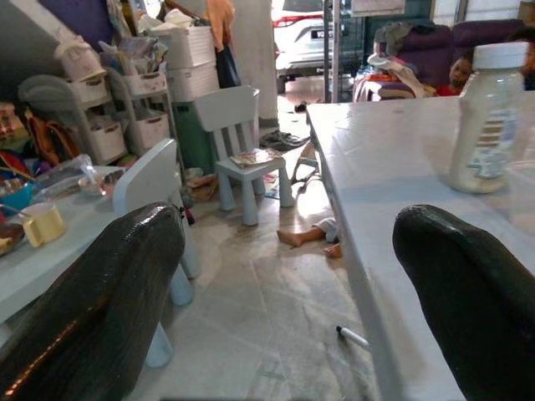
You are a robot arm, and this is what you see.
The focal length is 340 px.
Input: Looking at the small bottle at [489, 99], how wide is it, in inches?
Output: 2 in
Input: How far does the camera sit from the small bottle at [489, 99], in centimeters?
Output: 31 cm
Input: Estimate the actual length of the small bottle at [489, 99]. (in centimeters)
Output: 14 cm
